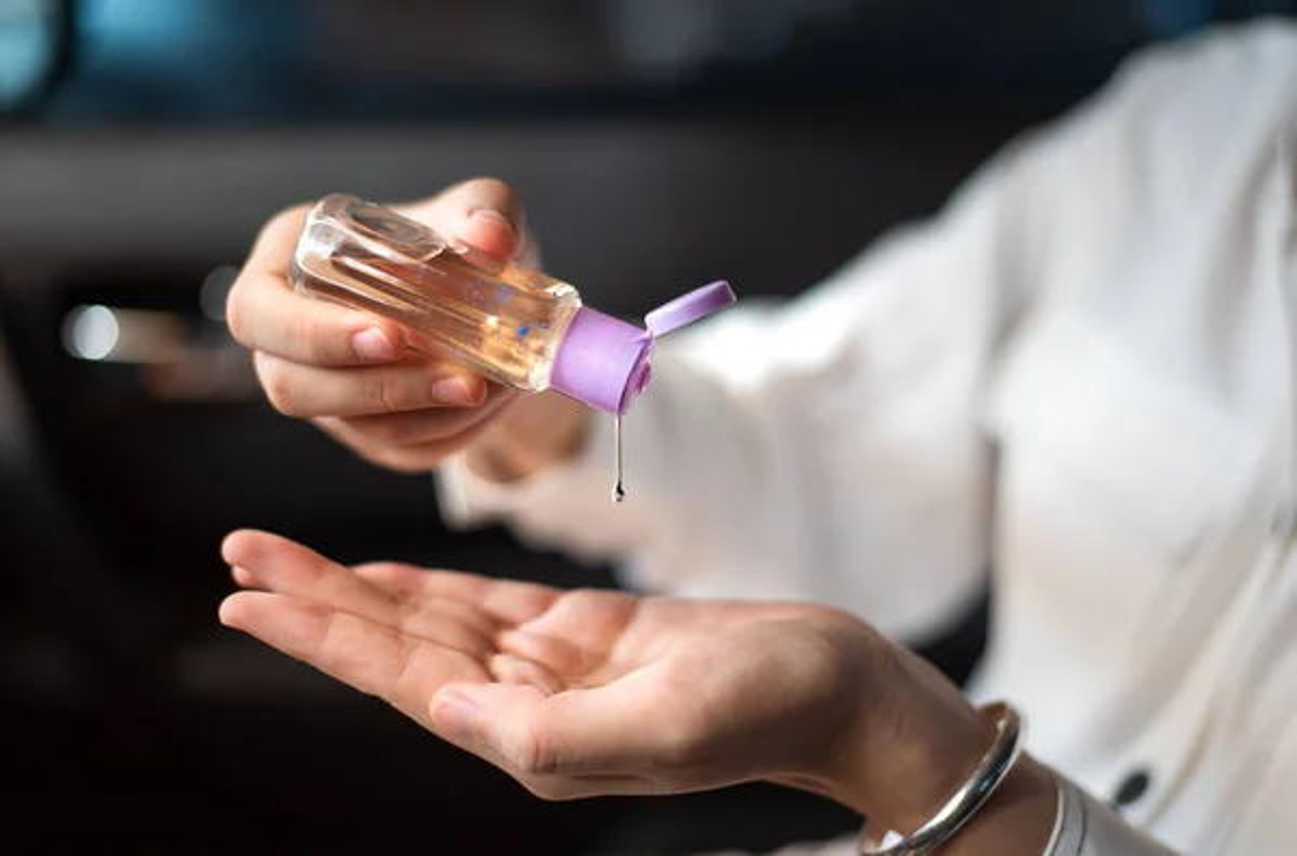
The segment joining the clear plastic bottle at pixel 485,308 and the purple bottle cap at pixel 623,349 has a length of 4.2 centimetres.
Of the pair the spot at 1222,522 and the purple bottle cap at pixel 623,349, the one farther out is the spot at 1222,522.
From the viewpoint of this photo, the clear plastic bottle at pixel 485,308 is 57.8 centimetres away.
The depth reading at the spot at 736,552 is 83.9 centimetres.
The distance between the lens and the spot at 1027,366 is 81.3 centimetres.
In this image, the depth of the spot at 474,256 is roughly 58.5 centimetres.
